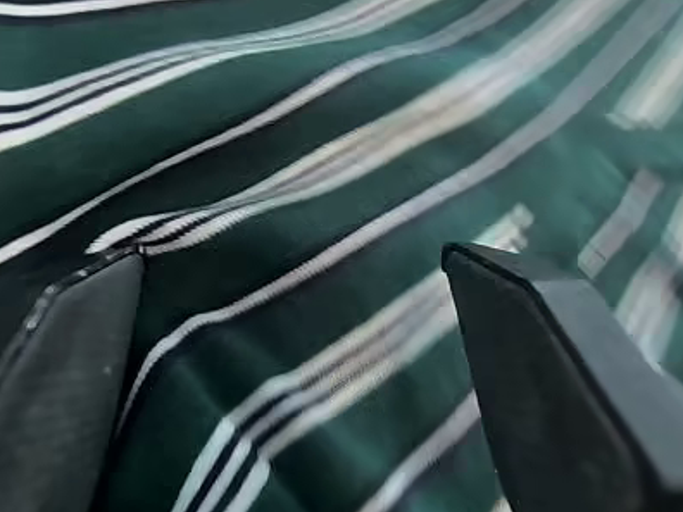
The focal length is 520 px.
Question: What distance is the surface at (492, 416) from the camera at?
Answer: About 0.080 m.

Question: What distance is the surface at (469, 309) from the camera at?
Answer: About 0.088 m.

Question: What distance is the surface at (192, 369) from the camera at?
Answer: About 0.091 m.

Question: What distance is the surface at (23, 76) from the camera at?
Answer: About 0.091 m.

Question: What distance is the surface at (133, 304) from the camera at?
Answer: About 0.080 m.

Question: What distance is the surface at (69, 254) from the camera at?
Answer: About 0.089 m.

